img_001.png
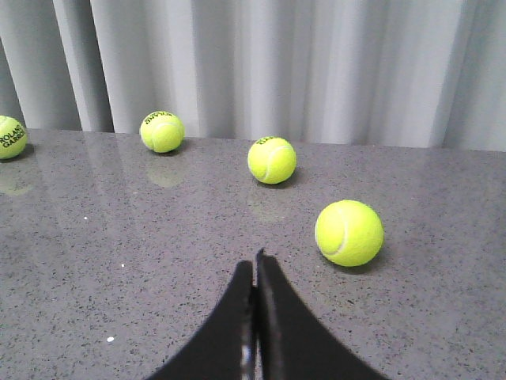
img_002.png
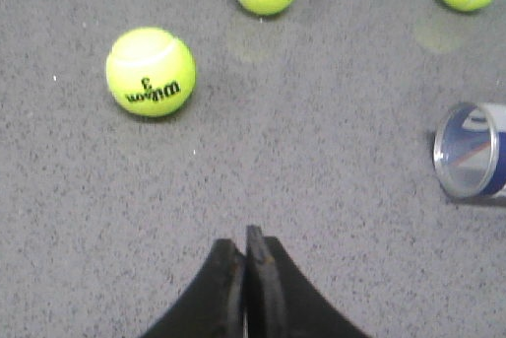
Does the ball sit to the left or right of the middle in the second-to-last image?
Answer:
right
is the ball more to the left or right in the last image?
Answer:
left
